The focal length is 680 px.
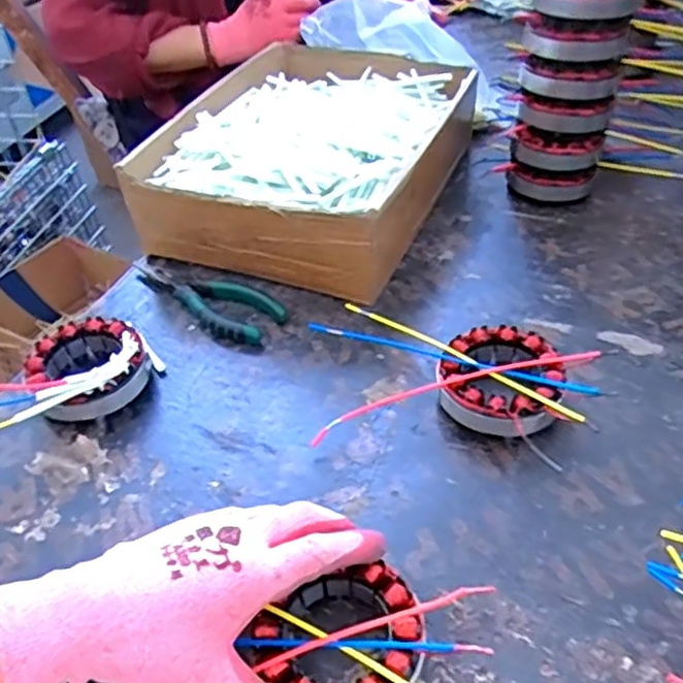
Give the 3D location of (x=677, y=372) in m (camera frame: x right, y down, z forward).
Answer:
(0.245, 0.023, 0.494)

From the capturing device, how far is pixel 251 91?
71.2 cm

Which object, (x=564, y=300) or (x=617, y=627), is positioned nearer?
(x=617, y=627)

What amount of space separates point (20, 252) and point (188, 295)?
814 millimetres

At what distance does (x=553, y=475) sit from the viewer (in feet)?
1.423

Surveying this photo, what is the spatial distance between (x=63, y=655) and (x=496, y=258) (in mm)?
464

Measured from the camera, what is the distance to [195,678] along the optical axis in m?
0.293

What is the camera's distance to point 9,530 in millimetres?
424

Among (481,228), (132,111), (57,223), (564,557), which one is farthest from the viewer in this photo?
(57,223)

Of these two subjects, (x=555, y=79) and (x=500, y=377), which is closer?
(x=500, y=377)

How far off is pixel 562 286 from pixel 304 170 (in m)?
0.238

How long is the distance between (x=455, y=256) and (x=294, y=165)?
0.548 ft

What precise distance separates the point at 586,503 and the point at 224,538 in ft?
0.751

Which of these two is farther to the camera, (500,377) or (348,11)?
(348,11)

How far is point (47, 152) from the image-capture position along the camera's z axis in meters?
1.246

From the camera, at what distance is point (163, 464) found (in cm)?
45.6

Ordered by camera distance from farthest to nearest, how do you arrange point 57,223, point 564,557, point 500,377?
point 57,223
point 500,377
point 564,557

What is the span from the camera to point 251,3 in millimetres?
906

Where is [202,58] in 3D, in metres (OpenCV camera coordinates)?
(-0.189, -0.386, 0.924)

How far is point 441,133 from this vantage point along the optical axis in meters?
0.609

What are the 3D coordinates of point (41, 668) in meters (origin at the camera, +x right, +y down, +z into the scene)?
(-0.120, 0.130, 0.271)

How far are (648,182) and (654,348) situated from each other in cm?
25.2

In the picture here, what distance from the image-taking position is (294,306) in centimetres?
57.3
